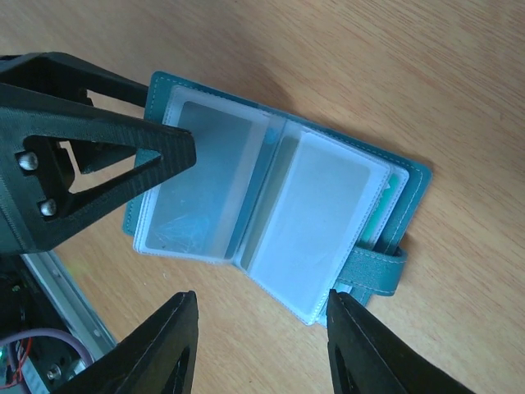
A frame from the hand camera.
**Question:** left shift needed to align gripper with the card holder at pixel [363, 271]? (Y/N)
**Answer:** N

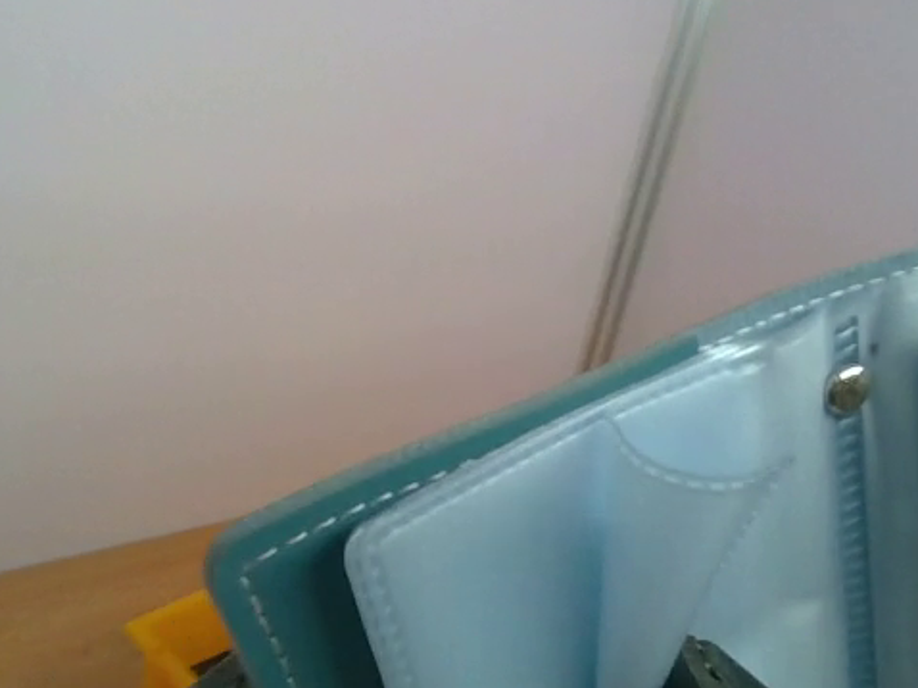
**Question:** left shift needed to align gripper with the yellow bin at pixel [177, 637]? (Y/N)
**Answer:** Y

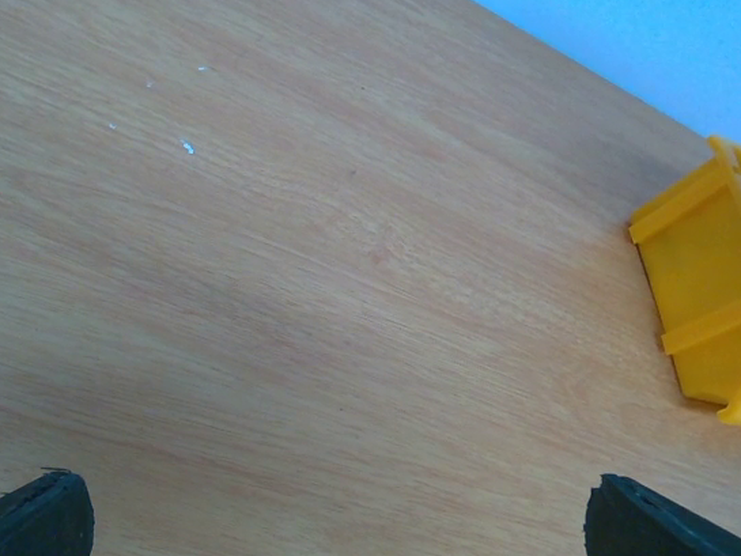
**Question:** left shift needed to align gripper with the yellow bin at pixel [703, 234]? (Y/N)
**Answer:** N

